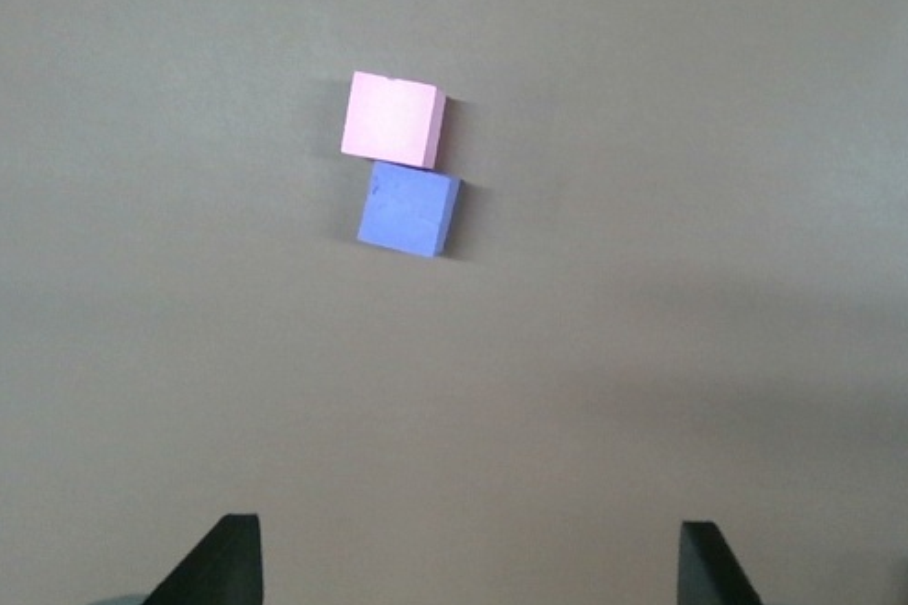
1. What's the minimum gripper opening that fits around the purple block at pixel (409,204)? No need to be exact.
Around 0.06 m.
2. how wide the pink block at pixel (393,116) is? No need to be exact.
Around 0.07 m.
